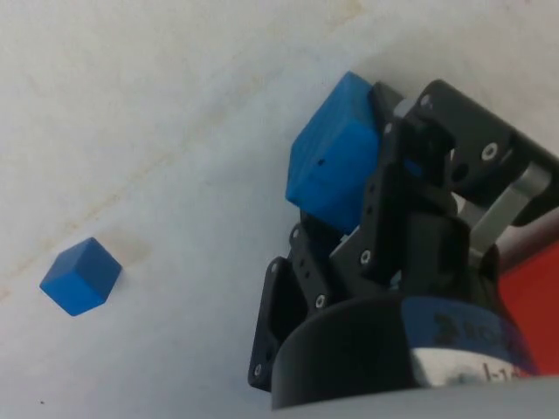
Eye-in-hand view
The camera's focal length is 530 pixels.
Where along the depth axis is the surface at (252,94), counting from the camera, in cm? 25.9 cm
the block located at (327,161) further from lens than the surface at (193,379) no
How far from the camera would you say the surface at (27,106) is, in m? 0.271 m
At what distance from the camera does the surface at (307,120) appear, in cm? 26.5 cm
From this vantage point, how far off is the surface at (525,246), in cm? 29.4 cm
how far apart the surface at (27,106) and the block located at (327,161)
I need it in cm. 15.9 cm
